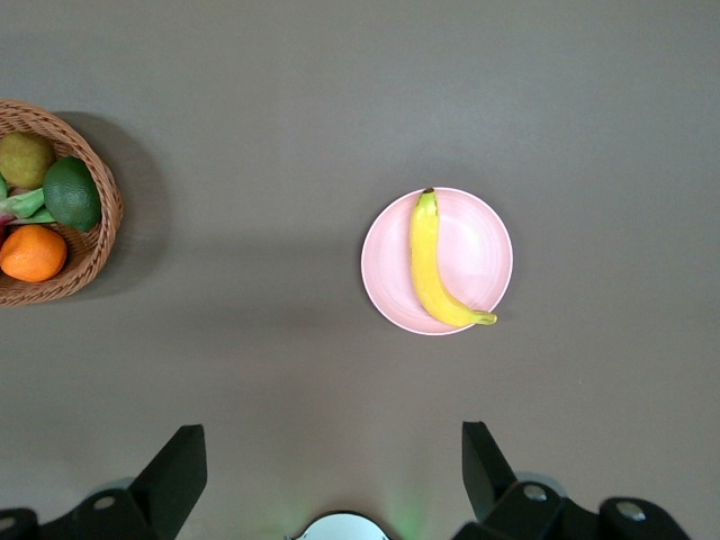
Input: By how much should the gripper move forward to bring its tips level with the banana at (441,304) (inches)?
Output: ~16.4 in
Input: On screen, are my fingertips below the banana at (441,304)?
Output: Yes
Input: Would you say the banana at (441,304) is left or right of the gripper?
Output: Right
